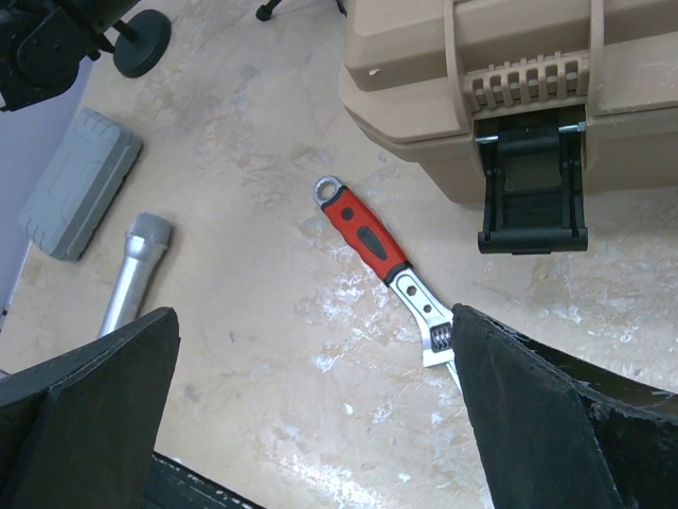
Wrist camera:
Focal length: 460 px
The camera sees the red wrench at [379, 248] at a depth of 41.1 centimeters.
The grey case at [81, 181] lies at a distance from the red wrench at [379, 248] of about 42.8 centimeters.
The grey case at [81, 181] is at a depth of 60.7 centimeters.
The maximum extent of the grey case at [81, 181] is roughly 19.7 centimeters.
